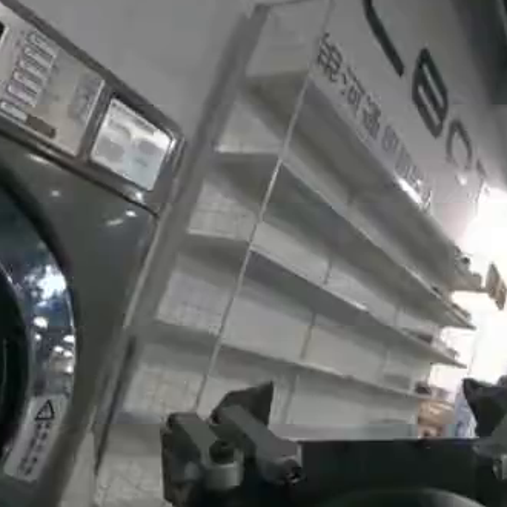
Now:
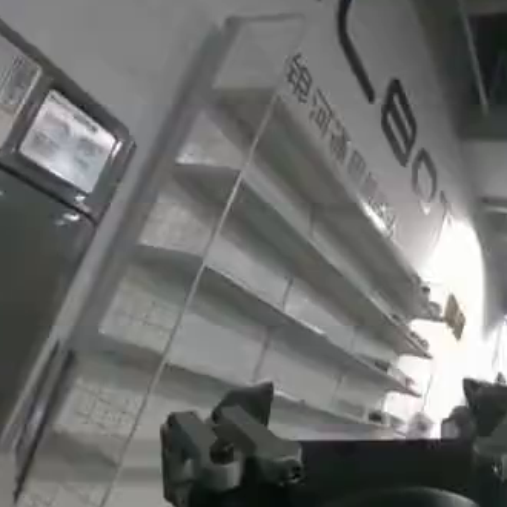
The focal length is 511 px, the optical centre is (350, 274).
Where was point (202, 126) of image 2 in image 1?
[238, 115]
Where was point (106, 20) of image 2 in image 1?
[142, 19]
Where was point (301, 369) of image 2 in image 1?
[347, 345]
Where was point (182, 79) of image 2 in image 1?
[216, 69]
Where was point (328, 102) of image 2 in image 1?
[358, 79]
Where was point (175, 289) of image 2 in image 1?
[225, 274]
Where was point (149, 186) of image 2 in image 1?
[193, 177]
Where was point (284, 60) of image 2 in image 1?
[314, 42]
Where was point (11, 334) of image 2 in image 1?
[94, 321]
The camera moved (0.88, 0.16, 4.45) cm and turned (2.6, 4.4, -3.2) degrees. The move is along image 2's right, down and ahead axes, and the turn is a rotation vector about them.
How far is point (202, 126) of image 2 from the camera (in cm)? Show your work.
Match in image 1: (238, 115)
Lens distortion: small
With the camera's turn undone = (238, 115) rotated by (-2.6, -4.4, 3.2) degrees = (206, 130)
Shift in x = 206 − 202 = 4 px, too small to triangulate
Depth ≈ 192.6 cm
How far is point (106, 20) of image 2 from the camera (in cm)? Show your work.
Match in image 1: (142, 19)
Lens distortion: small
With the camera's turn undone = (142, 19) rotated by (-2.6, -4.4, 3.2) degrees = (114, 27)
Shift in x = 114 − 106 = 8 px, too small to triangulate
Depth ≈ 163.5 cm
